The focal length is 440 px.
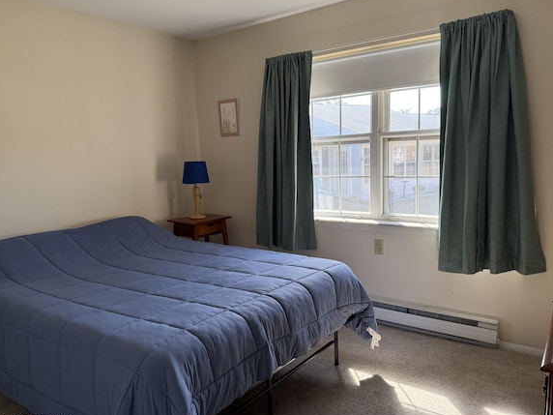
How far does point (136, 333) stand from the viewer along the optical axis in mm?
1689

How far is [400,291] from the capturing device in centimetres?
324

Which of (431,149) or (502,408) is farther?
(431,149)

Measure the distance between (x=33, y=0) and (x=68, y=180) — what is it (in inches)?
49.4

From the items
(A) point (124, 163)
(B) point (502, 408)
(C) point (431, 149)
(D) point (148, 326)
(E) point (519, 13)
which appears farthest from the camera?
(A) point (124, 163)

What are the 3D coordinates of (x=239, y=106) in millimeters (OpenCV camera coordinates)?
(-336, -907, 3936)

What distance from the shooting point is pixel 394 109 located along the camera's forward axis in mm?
3220

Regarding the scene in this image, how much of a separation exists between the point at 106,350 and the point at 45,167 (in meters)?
1.99

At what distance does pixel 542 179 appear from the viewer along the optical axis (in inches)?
103

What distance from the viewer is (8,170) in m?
2.92

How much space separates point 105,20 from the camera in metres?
3.47

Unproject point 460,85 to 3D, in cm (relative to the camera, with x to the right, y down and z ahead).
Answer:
(116, -77, 275)

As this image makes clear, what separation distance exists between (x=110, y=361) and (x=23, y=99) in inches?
87.6

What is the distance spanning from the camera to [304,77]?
3435 mm

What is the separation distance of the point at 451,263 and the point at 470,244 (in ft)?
0.66

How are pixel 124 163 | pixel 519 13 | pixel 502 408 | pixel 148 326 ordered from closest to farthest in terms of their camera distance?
pixel 148 326 < pixel 502 408 < pixel 519 13 < pixel 124 163

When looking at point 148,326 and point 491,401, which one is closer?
point 148,326

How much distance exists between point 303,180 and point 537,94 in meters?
1.68

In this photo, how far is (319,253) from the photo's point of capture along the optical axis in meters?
3.60

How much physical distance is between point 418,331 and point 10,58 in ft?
11.0

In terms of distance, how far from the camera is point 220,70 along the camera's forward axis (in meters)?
4.02

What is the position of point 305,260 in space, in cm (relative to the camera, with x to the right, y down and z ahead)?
(18, 33, 273)

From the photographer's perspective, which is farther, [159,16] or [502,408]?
[159,16]
